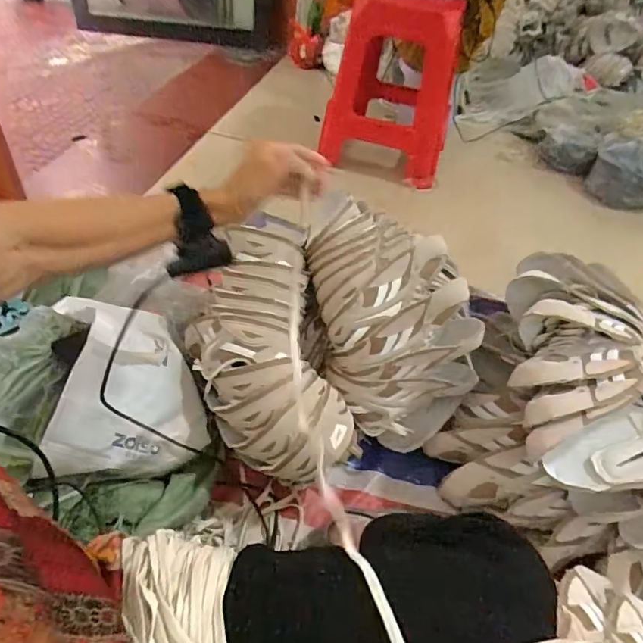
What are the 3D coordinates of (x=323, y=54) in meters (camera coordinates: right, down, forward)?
(0.008, -1.078, 1.939)

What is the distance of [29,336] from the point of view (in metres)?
0.687

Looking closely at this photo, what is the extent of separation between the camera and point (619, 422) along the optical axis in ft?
2.334

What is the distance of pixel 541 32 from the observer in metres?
2.234

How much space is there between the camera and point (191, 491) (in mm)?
732

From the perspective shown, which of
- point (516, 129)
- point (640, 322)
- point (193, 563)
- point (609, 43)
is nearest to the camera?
point (193, 563)

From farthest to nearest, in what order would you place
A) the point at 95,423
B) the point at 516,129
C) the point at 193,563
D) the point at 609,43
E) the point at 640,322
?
1. the point at 609,43
2. the point at 516,129
3. the point at 640,322
4. the point at 95,423
5. the point at 193,563

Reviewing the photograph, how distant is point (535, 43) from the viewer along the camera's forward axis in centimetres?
237.9

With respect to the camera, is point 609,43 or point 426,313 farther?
point 609,43

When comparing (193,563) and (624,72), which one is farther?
(624,72)

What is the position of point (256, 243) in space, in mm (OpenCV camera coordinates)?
(-109, -131, 807)

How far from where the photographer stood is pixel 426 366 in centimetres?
75.1

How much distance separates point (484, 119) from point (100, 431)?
195.5 centimetres

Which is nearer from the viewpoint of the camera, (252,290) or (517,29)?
(252,290)

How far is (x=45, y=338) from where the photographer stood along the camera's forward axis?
2.273 ft

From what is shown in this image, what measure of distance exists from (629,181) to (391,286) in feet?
3.886

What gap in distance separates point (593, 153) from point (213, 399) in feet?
5.117

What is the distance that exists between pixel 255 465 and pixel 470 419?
0.361m

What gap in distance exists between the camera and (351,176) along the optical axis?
5.219 feet

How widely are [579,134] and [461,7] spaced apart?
63.4 cm

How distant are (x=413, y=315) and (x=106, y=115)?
1.687m

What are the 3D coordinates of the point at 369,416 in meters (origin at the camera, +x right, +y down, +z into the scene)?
(0.075, 0.150, 0.765)

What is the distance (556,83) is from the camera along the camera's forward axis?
1.773 metres
